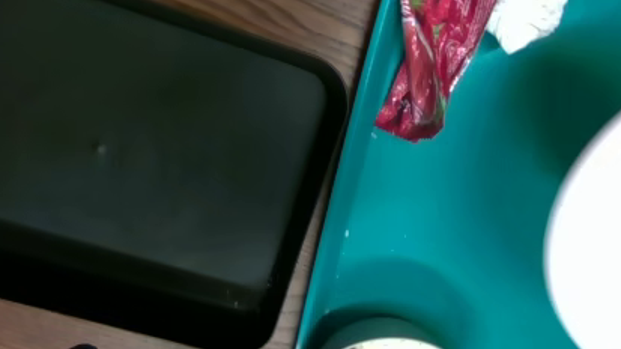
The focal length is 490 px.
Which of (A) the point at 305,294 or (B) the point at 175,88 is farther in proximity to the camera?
(A) the point at 305,294

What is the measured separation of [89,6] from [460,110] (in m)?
0.23

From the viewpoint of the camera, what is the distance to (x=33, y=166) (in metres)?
0.31

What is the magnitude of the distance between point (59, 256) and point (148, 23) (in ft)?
0.53

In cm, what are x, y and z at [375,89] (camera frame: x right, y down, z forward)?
(3.9, -5.0, 29.3)

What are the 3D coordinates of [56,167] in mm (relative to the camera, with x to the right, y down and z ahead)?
(-156, -4, 311)

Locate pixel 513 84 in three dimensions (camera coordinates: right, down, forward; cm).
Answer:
(12.6, -5.5, 29.8)

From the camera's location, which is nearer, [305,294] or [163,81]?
[163,81]

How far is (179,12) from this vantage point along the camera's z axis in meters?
0.29

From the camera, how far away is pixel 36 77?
0.978 feet

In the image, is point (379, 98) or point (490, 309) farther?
point (490, 309)

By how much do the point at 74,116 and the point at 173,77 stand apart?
6.5cm

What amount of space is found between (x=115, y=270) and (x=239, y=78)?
0.15 meters

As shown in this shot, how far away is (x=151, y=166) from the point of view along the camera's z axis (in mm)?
311

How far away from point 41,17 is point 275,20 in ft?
0.43

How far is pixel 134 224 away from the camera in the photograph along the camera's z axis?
1.052 feet

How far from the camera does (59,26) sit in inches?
11.45

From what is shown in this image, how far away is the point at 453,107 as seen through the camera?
30.1 cm

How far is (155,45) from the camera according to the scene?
0.29 m

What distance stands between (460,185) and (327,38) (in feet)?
0.41

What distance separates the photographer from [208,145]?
308 mm
